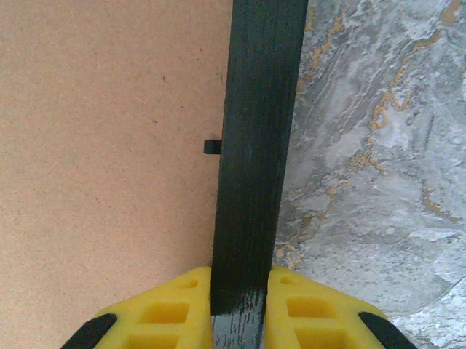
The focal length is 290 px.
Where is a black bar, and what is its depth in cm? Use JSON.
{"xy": [267, 28], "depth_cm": 7.2}
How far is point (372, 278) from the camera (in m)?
0.108
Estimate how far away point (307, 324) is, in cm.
5.9
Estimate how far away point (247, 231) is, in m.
0.083
